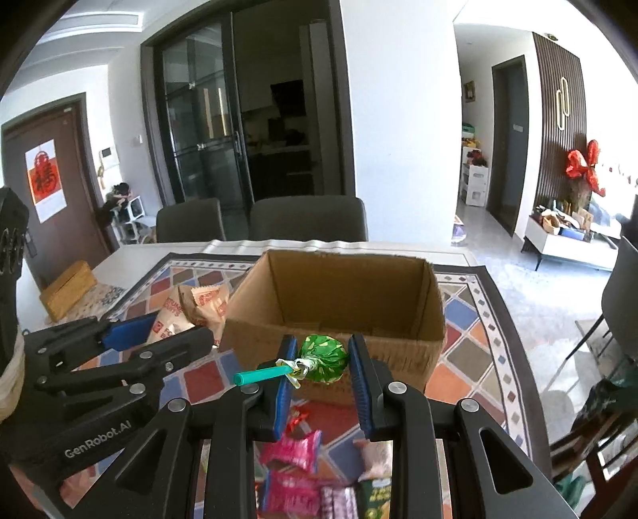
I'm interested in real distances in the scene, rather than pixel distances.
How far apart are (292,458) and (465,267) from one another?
55.1 cm

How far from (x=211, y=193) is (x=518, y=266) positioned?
2694mm

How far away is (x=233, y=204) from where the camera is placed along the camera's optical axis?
1708 mm

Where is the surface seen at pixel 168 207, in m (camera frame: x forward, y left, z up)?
(0.892, 0.671, 0.294)

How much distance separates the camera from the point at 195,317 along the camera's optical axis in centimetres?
13.0

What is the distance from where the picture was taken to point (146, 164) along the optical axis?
148.3cm

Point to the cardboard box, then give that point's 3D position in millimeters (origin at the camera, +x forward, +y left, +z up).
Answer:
(432, 319), at (252, -123, -49)

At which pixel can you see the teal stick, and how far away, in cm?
[261,375], 8.1 cm

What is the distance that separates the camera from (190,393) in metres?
0.317

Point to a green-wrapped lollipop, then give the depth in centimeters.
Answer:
[323,357], 10.7 centimeters

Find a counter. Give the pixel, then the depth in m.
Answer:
[131,255], 0.802 m

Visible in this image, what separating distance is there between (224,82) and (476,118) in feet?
11.413

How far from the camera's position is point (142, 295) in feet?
1.823

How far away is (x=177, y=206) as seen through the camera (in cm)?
88.6

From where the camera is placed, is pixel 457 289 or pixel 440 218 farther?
pixel 440 218

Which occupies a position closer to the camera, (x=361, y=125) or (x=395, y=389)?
(x=395, y=389)

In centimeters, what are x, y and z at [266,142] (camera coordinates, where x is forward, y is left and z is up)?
(314.5, 82.0, 192.5)

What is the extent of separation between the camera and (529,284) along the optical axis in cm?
149.3

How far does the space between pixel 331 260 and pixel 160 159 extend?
1963 millimetres

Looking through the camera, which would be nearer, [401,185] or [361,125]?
[361,125]

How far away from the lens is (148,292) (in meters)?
0.566
